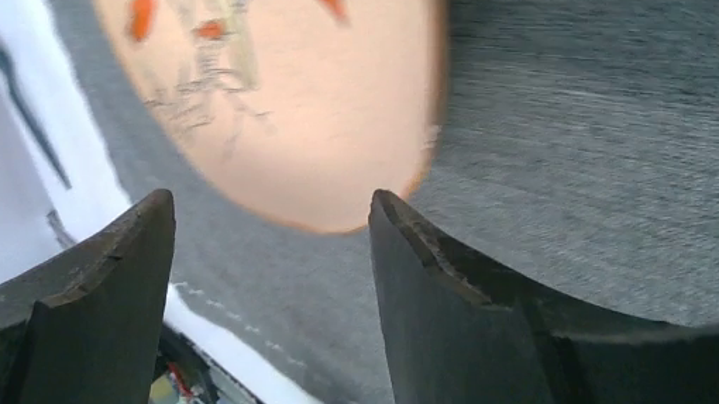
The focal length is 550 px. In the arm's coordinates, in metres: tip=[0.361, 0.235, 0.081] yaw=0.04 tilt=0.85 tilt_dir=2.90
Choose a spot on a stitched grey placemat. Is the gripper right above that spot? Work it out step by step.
Stitched grey placemat: pixel (578, 168)
Where the gripper would land: (394, 117)
Offset right in the picture ≈ 0.053 m
Offset up in the picture ≈ 0.006 m (measured parallel to the ground, though from here the point appears below the landing spot)
Picture right, in the arm's axes = (cos(yaw), sin(yaw)) = (cos(0.04), sin(0.04)) = (0.999, 0.040)
Picture up, in the arm's axes = (-sin(yaw), cos(yaw)) = (-0.040, 0.999)
Move = offset right × picture right + offset up × picture up = 0.053 × (0.999, 0.040) + 0.006 × (-0.040, 0.999) = (0.053, 0.008) m
Goal = tip + move = (0.361, 0.235) + (0.053, 0.008) = (0.414, 0.243) m
Distance to move = √(0.053² + 0.008²) = 0.054 m
Lined up (within 0.02 m)? 0.054 ≥ 0.02, so no
